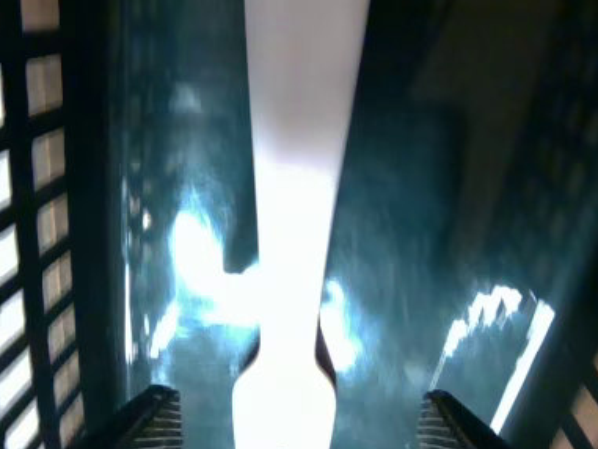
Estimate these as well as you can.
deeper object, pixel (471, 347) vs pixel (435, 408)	pixel (471, 347)
